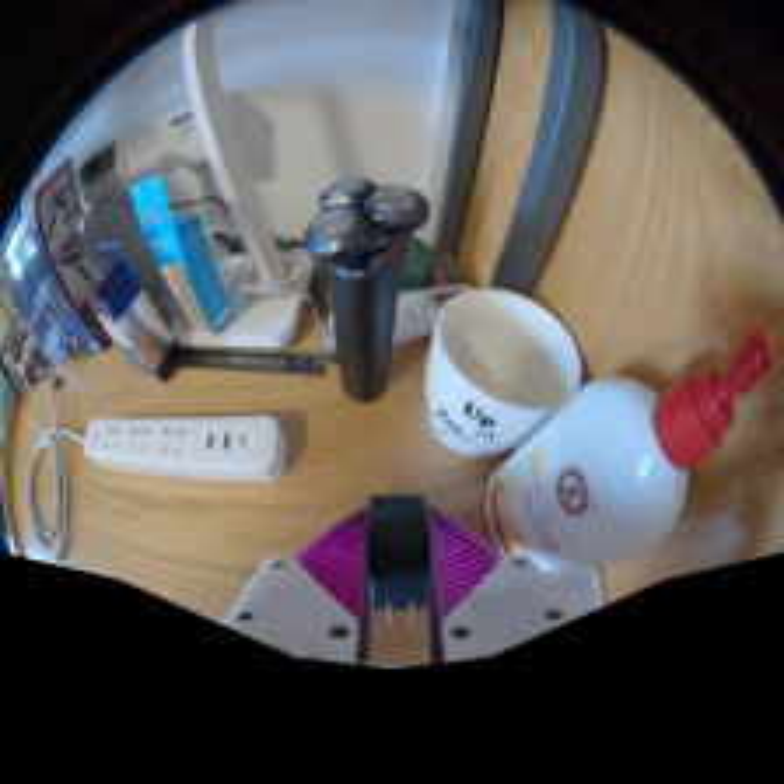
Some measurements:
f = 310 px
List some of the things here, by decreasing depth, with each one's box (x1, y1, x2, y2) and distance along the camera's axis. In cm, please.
- white power strip: [326, 284, 469, 346], 26.5 cm
- black ruler: [182, 346, 329, 374], 26.0 cm
- white cable: [203, 228, 308, 301], 25.3 cm
- white cup: [424, 290, 581, 458], 20.1 cm
- white power strip: [84, 416, 287, 483], 18.9 cm
- blue box: [130, 175, 231, 332], 16.3 cm
- black electric shaver: [304, 178, 430, 402], 11.8 cm
- white pump bottle: [486, 329, 774, 570], 8.9 cm

